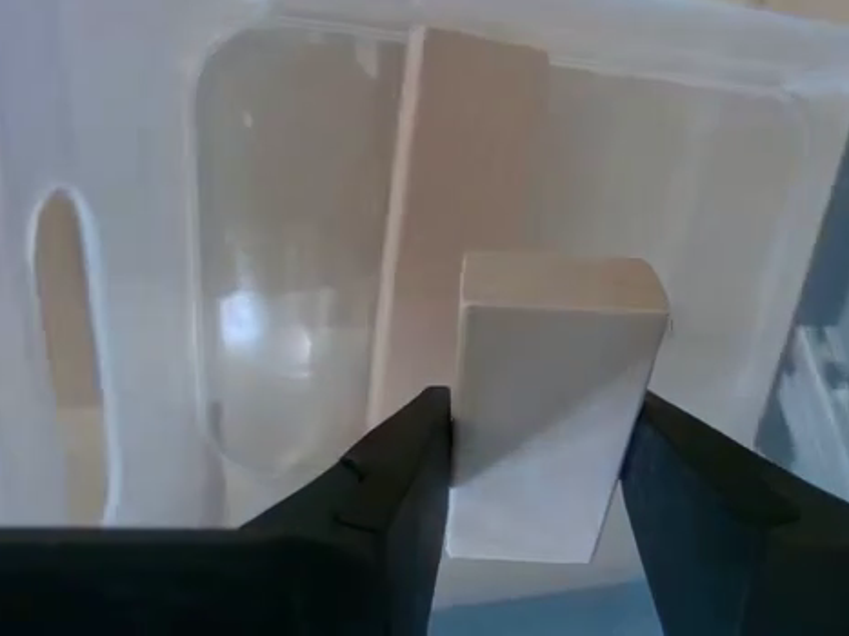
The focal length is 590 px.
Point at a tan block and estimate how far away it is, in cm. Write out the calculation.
Location: (549, 400)
Edge pixels: (451, 403), (636, 412)
Size in the image = √((636 − 451)² + (412 − 403)²) = 185 px
True size ≈ 2.9 cm
Distance from the camera = focal length × true size ÷ size in the image = 590 × 2.9 ÷ 185 = 9.2 cm
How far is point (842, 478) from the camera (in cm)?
18.6
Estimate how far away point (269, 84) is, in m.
0.133
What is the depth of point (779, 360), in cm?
20.9
